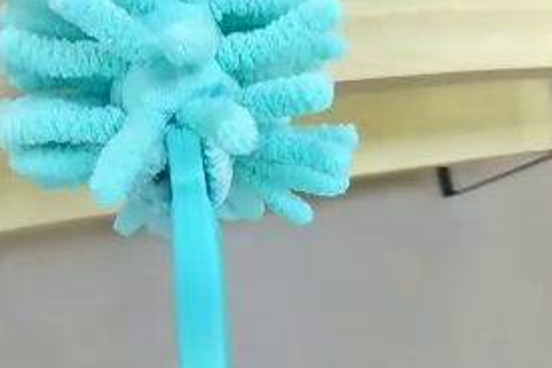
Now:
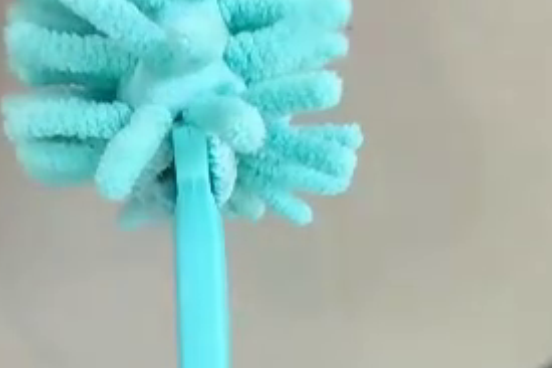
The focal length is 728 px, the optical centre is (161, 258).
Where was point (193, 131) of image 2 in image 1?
moved
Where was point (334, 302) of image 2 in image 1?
out of view
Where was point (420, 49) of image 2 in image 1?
[548, 258]
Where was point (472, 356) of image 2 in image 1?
out of view
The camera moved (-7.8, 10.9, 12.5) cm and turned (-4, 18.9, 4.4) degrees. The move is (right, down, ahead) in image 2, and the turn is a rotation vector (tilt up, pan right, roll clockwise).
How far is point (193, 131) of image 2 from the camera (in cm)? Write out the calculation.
Match in image 1: it moved, so can't triangulate
Depth: about 14.5 cm
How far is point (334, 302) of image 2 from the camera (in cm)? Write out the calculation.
Match in image 1: out of view, so can't triangulate
Depth: about 50.2 cm
